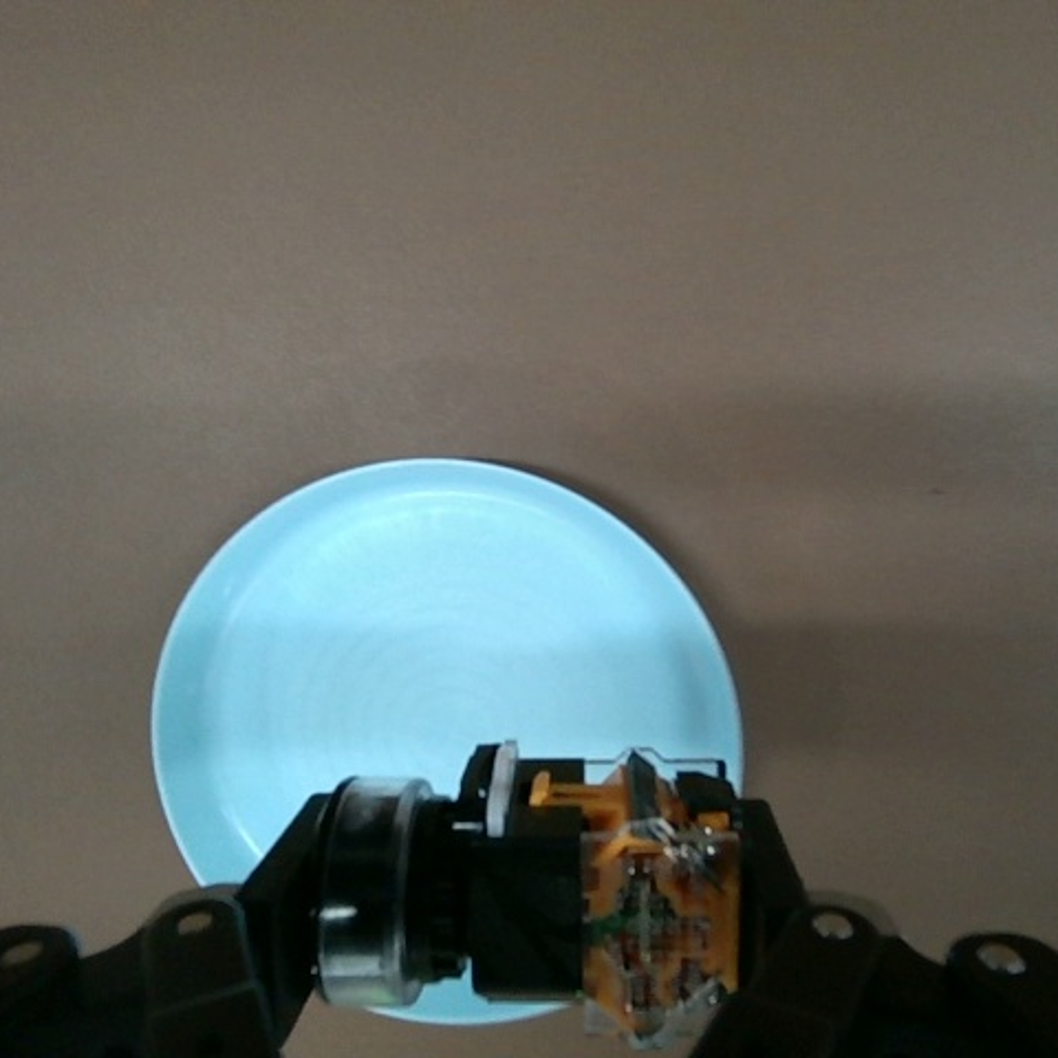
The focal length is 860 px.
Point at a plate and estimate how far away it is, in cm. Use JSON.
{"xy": [428, 640], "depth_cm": 27.3}
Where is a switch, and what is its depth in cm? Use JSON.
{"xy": [638, 904], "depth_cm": 12.5}
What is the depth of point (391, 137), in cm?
25.7
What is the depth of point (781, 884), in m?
0.125
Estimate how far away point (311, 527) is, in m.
0.265
